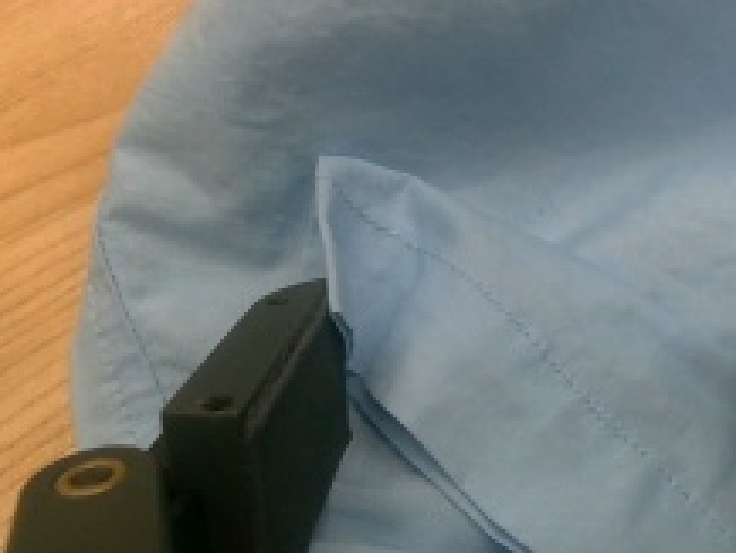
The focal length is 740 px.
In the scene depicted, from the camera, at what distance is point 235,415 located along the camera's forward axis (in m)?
0.067

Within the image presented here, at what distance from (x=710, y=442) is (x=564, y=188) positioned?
0.136 feet

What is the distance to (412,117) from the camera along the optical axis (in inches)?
4.19

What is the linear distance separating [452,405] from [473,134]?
4.0cm

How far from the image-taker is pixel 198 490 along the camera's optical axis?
6.9cm

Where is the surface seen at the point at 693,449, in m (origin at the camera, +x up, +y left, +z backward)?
(-0.022, -0.041, -0.086)

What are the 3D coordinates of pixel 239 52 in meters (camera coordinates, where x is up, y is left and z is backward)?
(0.030, 0.017, -0.106)

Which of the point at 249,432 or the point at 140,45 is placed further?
the point at 140,45

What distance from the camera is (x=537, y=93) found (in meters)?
0.106

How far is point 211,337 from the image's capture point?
100mm

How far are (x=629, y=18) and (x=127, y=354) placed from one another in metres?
0.083

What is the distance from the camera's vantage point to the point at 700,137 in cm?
10.6

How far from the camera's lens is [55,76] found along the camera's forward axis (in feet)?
0.474

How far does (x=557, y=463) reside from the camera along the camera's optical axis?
0.087 m

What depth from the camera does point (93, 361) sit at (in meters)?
0.103

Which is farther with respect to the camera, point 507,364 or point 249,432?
point 507,364

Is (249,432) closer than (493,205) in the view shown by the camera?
Yes

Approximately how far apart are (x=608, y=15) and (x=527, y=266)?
0.039 meters

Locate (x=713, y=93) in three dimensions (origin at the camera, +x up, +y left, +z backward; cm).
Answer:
(2.8, -5.3, -10.6)

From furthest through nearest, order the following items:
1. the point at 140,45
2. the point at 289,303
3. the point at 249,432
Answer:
1. the point at 140,45
2. the point at 289,303
3. the point at 249,432

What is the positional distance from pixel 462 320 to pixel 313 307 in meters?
0.020

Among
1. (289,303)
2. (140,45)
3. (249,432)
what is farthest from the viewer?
(140,45)
